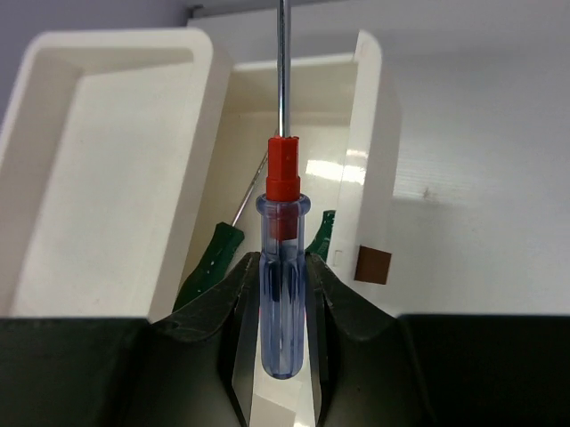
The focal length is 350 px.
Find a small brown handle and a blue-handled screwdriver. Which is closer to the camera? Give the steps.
Small brown handle: pixel (373, 263), depth ≈ 20.5 cm
Blue-handled screwdriver: pixel (283, 190), depth ≈ 12.5 cm
Comparison: 12.5 < 20.5
Closer to the camera: blue-handled screwdriver
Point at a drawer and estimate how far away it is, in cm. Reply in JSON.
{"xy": [370, 133], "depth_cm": 18.7}
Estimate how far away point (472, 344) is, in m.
0.032
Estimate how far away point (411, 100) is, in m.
0.412
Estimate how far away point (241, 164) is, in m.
0.282
